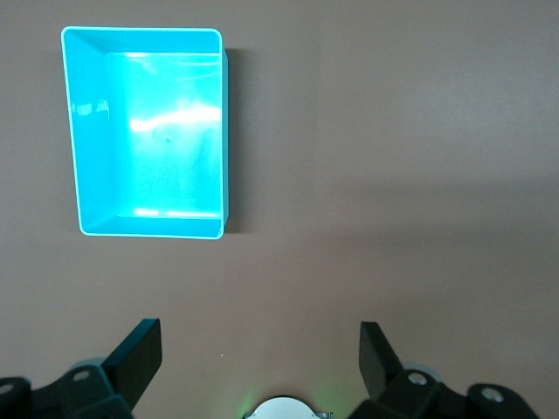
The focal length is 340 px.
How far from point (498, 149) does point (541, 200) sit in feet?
0.428

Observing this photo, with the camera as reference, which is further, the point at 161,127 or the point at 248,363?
the point at 248,363

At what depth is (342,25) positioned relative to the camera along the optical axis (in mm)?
578

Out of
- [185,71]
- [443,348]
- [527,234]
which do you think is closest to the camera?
[185,71]

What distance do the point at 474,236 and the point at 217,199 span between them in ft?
1.630

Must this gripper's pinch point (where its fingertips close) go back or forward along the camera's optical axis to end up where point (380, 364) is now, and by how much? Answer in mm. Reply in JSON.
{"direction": "back", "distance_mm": 47}

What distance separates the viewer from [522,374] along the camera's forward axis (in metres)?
0.701

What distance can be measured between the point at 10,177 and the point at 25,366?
0.406 meters

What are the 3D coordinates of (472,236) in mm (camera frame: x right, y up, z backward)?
(366, -46, -646)

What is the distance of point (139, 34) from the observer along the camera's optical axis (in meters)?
0.511

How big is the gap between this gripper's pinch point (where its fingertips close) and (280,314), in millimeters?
541

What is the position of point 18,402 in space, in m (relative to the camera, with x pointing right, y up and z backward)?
(-0.075, -0.054, -0.096)

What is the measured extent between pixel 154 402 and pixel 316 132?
2.193 ft

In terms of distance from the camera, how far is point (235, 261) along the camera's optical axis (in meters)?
0.666

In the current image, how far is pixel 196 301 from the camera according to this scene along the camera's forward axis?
0.684 m

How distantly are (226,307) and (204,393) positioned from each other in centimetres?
20.9

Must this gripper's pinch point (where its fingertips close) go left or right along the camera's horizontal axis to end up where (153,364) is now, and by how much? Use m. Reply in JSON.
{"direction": "left", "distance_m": 0.045}

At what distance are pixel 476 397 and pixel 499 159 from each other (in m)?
0.641

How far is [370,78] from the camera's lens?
59.4 centimetres

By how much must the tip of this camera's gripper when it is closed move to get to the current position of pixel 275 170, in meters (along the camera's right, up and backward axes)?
(-0.002, 0.141, -0.465)

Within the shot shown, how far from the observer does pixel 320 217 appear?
0.645 meters

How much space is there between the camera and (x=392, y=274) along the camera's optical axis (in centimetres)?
66.4

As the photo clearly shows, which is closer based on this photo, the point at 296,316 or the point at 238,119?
the point at 238,119

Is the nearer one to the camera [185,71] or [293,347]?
[185,71]

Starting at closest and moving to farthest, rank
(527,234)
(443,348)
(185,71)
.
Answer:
(185,71)
(527,234)
(443,348)

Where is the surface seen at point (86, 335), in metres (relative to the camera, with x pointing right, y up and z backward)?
(-0.410, -0.257, -0.705)

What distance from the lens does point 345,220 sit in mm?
645
